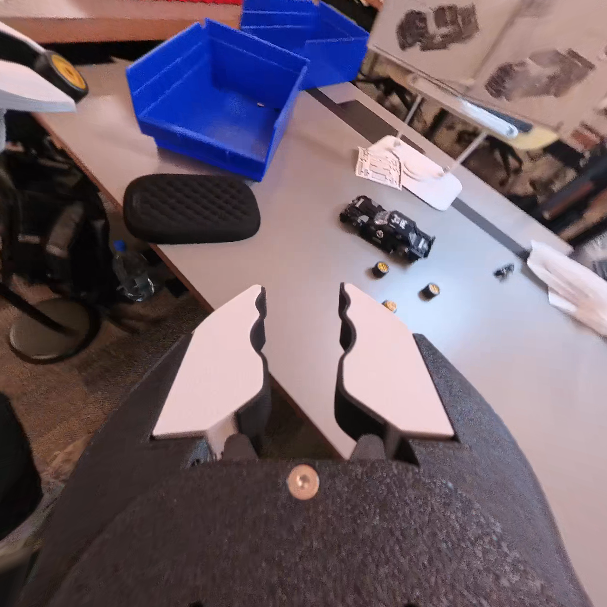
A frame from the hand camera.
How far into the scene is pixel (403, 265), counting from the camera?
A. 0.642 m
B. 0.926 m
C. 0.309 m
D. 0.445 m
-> D
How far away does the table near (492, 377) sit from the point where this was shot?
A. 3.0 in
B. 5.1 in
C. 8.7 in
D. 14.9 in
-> D
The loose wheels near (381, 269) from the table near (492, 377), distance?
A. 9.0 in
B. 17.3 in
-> A
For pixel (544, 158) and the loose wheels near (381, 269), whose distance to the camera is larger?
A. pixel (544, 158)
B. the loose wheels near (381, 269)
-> A
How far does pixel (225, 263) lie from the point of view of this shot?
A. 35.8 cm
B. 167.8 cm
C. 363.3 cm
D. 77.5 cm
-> A
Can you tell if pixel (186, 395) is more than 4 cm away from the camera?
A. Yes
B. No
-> A
